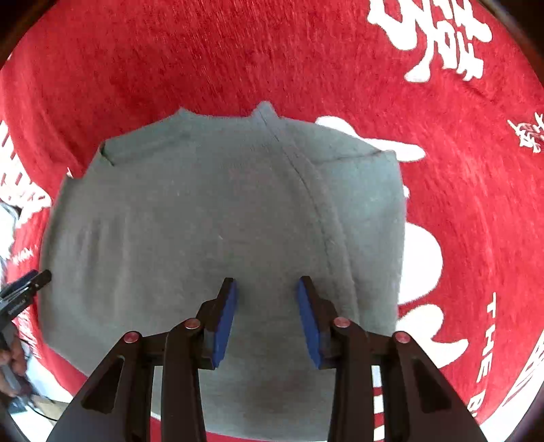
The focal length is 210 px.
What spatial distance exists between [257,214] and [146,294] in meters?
0.106

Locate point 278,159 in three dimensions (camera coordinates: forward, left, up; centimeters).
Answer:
(14.9, -0.7, 5.1)

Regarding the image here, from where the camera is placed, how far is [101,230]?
0.147 meters

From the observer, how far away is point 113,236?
0.147m

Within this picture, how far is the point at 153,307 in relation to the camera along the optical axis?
132mm

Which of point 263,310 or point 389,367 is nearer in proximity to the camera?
point 389,367

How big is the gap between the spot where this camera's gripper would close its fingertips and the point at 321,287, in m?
0.033

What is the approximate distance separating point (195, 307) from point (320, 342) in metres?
0.092

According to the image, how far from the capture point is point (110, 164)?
163mm

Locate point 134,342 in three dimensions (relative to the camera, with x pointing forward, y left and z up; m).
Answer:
(0.064, 0.057, -0.047)

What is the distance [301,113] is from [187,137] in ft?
0.326

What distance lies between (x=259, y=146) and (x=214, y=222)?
2.67 inches

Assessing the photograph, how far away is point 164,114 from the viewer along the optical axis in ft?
0.545

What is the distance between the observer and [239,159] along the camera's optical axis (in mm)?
151

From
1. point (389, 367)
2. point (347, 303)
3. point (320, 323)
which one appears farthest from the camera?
point (347, 303)

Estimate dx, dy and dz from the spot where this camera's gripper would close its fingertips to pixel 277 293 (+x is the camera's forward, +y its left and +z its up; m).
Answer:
(0.001, -0.004, -0.005)

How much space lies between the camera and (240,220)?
0.467 ft

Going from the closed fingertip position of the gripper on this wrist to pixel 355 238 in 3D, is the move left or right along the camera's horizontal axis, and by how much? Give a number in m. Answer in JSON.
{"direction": "right", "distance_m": 0.059}

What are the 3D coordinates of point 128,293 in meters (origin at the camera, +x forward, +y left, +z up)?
(0.135, 0.115, -0.052)

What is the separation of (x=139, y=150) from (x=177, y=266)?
0.116 metres

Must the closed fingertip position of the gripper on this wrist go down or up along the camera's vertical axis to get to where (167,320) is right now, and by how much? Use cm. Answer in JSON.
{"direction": "down", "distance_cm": 3.0}

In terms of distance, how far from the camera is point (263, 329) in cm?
12.6

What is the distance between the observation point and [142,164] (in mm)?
159

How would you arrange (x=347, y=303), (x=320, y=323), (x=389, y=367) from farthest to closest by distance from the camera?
(x=347, y=303) > (x=320, y=323) > (x=389, y=367)

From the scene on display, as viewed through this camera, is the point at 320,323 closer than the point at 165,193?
Yes

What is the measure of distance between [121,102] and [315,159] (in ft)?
0.714

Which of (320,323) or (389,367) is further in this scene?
(320,323)
